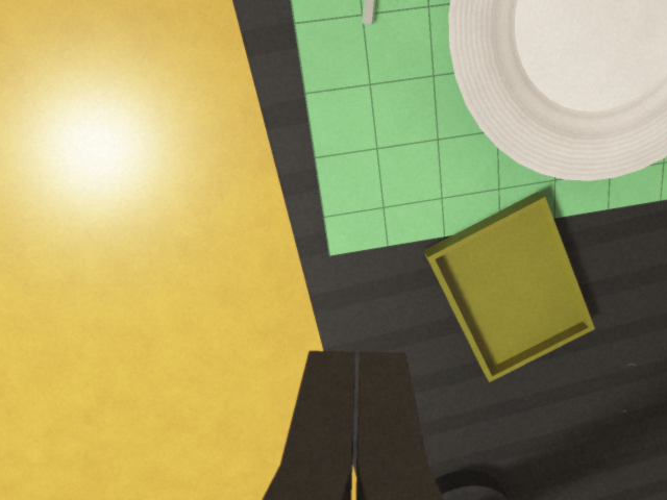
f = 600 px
| 3D dist the plate @ (598, 76) to the tray @ (512, 286) | 0.16 metres |
| distance from the spot at pixel (110, 390) to the spot at pixel (353, 230) | 1.19 metres |
| the plate @ (598, 76) depth estimate | 0.39 metres |
